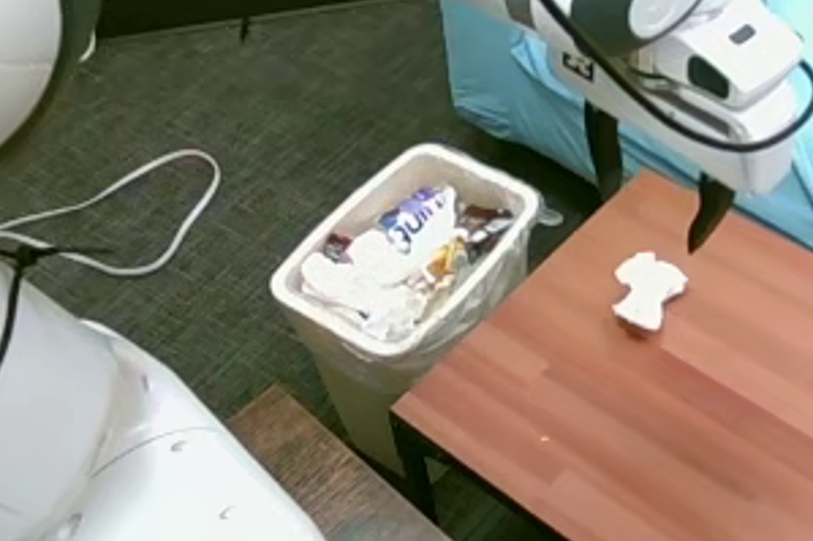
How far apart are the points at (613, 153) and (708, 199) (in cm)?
9.7
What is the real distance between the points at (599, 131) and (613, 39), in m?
0.243
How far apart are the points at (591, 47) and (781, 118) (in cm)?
16.5
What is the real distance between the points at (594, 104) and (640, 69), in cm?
9.8
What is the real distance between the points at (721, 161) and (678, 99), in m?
0.051
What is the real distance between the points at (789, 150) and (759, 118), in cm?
5.1
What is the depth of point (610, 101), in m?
0.775
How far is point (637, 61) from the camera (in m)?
0.691
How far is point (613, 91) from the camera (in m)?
0.767
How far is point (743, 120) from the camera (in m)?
0.673
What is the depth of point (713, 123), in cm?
70.7
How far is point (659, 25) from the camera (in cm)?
58.8
